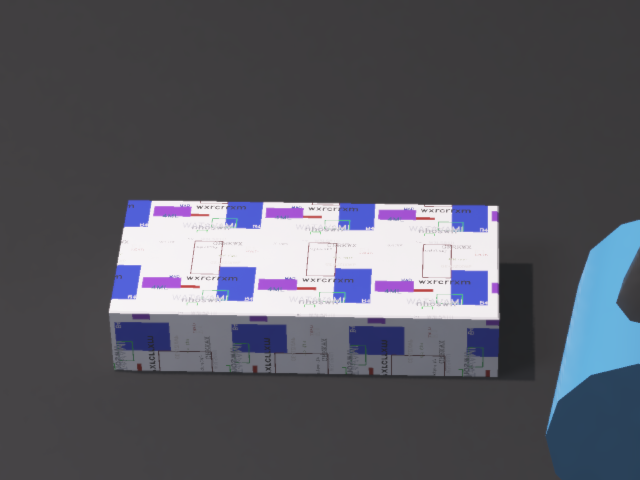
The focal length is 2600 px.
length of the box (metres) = 0.18
